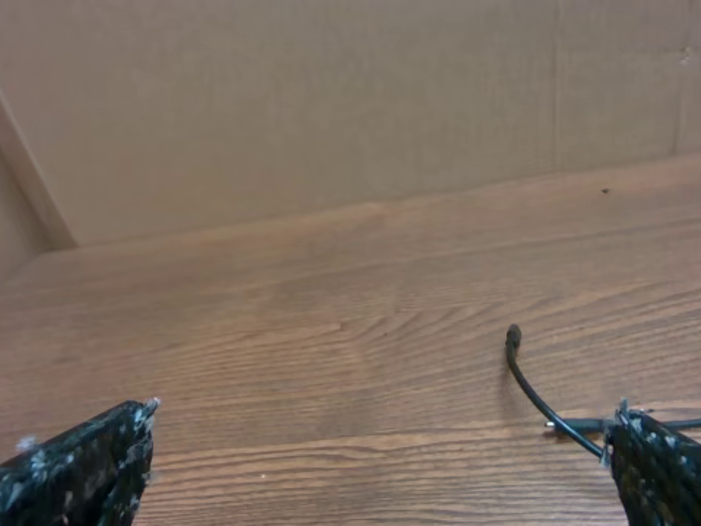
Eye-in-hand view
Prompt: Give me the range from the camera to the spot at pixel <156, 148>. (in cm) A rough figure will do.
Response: 62 centimeters

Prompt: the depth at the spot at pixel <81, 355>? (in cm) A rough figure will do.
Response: 46 centimeters

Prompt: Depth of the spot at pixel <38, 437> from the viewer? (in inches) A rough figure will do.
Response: 15 inches

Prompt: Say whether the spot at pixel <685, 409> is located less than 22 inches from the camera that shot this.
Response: Yes

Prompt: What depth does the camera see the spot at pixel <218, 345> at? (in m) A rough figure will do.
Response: 0.42 meters

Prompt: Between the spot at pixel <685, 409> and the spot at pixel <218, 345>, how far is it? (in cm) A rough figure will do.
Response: 35 centimeters

